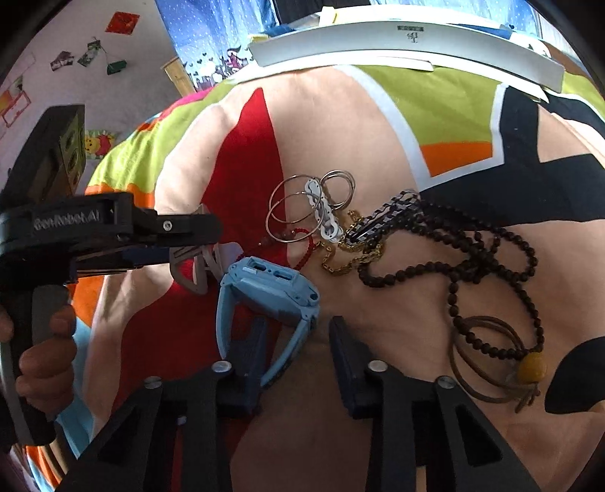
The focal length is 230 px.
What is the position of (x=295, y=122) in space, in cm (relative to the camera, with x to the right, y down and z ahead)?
(-0.2, -12.3, 17.6)

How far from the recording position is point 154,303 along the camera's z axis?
164 millimetres

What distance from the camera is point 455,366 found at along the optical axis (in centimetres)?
8.2

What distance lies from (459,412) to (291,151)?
0.203m

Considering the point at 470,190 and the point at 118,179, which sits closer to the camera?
the point at 470,190

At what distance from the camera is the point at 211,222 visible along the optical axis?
132mm

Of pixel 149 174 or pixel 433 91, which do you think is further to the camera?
pixel 149 174

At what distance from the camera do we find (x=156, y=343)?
0.428ft

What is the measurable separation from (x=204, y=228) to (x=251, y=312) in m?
0.058

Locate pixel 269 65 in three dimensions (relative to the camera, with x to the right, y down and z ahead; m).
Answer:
(-0.034, -0.230, 0.196)

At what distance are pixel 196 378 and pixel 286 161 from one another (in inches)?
6.77

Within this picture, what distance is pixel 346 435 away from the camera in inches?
3.06

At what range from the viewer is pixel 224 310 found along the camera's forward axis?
12.3 cm

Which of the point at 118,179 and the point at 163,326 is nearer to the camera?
the point at 163,326

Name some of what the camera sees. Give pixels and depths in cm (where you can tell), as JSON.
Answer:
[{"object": "light blue watch", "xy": [270, 291], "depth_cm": 11.7}, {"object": "yellow bead", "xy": [530, 367]}, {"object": "long grey-white flat box", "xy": [408, 45]}, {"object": "gold chain", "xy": [352, 258]}, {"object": "white hair clip", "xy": [321, 212], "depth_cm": 16.3}, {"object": "dark bead necklace", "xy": [488, 249]}]

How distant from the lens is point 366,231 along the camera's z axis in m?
0.145

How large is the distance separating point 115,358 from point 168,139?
28.7cm

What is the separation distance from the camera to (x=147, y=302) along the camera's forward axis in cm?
16.2
